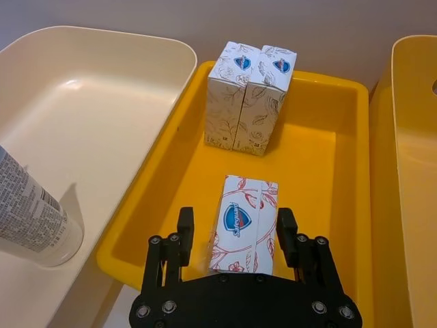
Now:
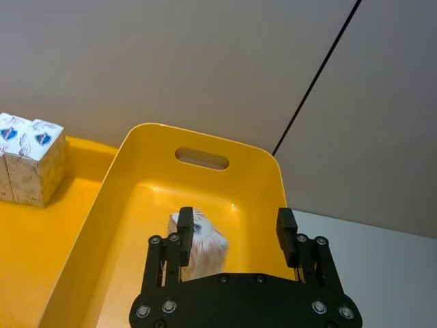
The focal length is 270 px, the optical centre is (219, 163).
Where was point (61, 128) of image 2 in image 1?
[295, 54]
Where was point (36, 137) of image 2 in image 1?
[274, 64]
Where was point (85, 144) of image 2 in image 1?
[311, 77]
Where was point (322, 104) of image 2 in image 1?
out of view
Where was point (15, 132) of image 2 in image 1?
[248, 61]
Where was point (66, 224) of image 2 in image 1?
[290, 176]
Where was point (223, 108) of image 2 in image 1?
out of view
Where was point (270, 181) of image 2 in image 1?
out of view
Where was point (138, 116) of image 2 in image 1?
[395, 28]
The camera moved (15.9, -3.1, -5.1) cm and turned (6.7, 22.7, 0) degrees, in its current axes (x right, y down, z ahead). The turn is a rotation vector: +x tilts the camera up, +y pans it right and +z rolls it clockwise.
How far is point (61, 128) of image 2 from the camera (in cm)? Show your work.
In image 1: (295, 54)
Lens distortion: small
With the camera's turn undone = (295, 54) rotated by (-6.7, -22.7, 0) degrees = (185, 92)
Disparity in x = 185 − 61 = 124 px
Pixels from centre = 185 − 219 = -34 px
Depth = (focal length × move right − pixels from centre × move ahead) ÷ disparity = (270 × 15.9 − (-34) × (-5.1)) ÷ 124 = (4293 − 173.4) ÷ 124 = 4119.6 ÷ 124 = 33.2 cm
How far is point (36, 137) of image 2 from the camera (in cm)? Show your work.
In image 1: (274, 64)
Lens distortion: small
With the camera's turn undone = (274, 64) rotated by (-6.7, -22.7, 0) degrees = (165, 99)
Disparity in x = 165 − 36 = 129 px
Pixels from centre = 165 − 219 = -54 px
Depth = (focal length × move right − pixels from centre × move ahead) ÷ disparity = (270 × 15.9 − (-54) × (-5.1)) ÷ 129 = (4293 − 275.4) ÷ 129 = 4017.6 ÷ 129 = 31.1 cm
